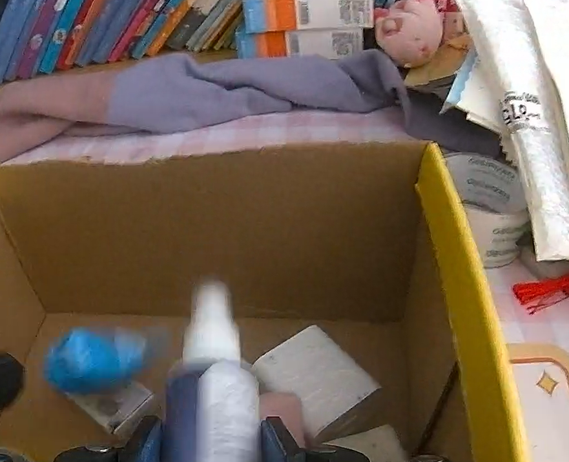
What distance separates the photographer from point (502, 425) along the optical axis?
0.10m

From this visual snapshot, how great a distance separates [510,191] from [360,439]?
9.37 inches

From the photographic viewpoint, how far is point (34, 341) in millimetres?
272

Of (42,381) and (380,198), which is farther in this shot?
(42,381)

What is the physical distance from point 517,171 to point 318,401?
0.776ft

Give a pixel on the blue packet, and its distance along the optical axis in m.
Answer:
[95, 361], 0.190 m

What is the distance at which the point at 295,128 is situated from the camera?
488mm

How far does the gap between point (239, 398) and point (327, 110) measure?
0.44 m

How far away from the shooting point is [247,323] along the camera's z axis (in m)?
0.28

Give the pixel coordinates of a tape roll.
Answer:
[488,206]

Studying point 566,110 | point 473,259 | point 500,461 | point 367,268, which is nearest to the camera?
point 500,461

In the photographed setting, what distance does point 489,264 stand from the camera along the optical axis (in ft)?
1.02

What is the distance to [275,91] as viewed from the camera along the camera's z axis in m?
0.51

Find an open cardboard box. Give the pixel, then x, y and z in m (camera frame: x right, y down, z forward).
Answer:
[449, 244], at (0.060, 0.003, 0.168)

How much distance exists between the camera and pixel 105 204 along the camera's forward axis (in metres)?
0.23

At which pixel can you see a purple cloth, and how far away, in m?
[192,90], 0.488 m

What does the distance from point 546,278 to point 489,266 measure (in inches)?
1.67

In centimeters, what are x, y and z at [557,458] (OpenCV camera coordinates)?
(14.8, 10.9, 20.3)

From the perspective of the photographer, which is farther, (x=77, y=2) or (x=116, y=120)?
(x=77, y=2)

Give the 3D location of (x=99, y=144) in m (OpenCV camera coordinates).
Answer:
(-0.197, -0.100, 0.494)

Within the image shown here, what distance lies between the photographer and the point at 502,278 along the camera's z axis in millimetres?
306
